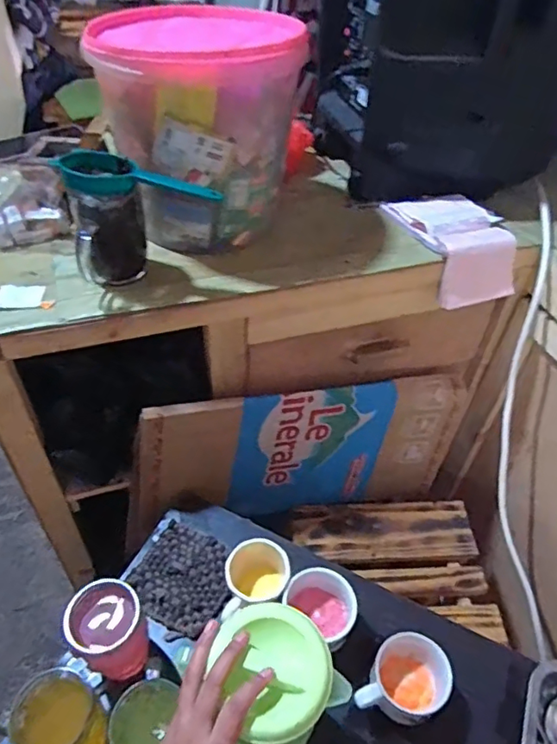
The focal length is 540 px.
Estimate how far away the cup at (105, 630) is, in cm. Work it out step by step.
Endpoints: (107, 578), (108, 680)
Real size ≈ 11.3 cm
Apparent size = √((108 − 107)² + (680 − 578)²) = 102 px
Distance from the camera = focal length × real size / apparent size = 540 × 11.3 / 102 = 59.8 cm
